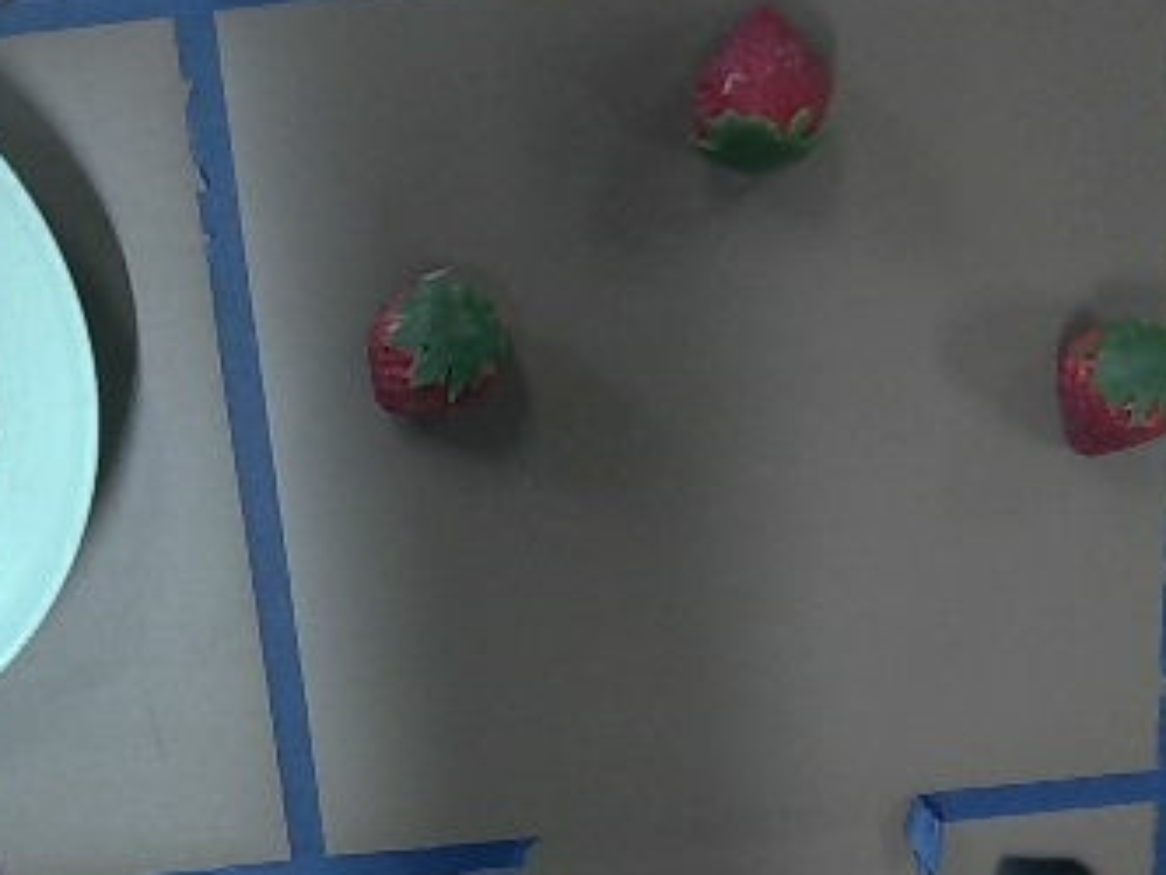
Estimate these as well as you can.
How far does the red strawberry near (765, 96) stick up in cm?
It stands 3 cm high.
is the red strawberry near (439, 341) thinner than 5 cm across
yes
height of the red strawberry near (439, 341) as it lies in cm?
It stands 3 cm high.
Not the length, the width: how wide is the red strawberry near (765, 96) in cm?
Best guess: 3 cm.
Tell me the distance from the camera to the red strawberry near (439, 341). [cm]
38 cm, roughly.
